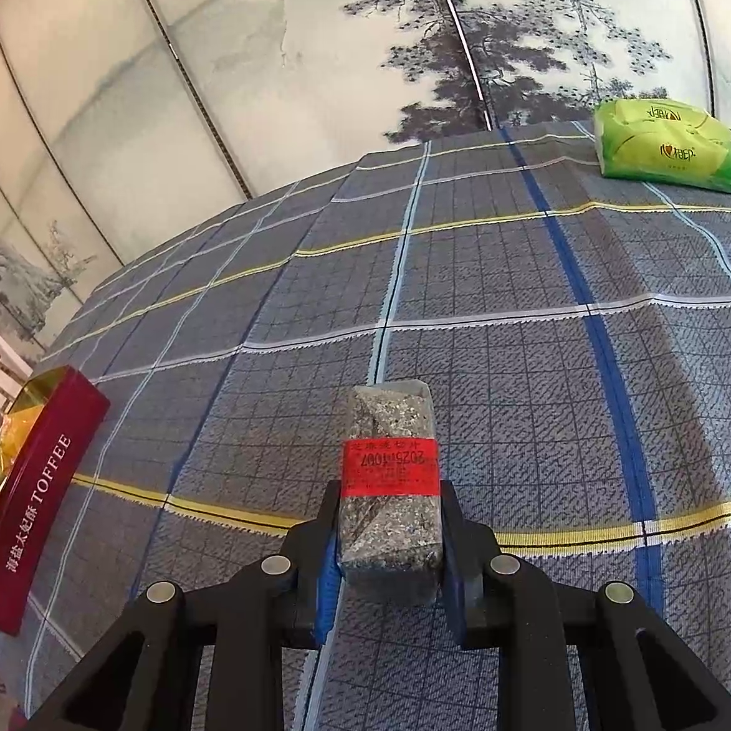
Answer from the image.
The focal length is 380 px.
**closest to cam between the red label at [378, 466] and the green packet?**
The red label

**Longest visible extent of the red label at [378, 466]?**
Around 2.6 cm

